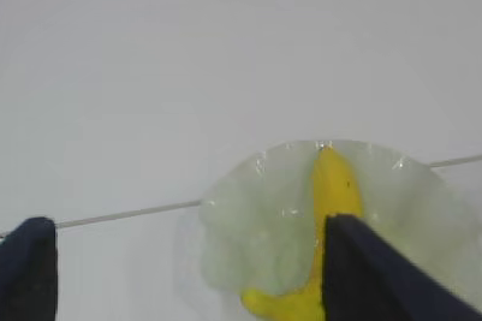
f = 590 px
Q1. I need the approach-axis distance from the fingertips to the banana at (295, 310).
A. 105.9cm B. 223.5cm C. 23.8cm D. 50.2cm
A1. C. 23.8cm

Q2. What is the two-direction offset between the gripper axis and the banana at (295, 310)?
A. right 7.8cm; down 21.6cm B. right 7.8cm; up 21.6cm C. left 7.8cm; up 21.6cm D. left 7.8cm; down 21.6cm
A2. A. right 7.8cm; down 21.6cm

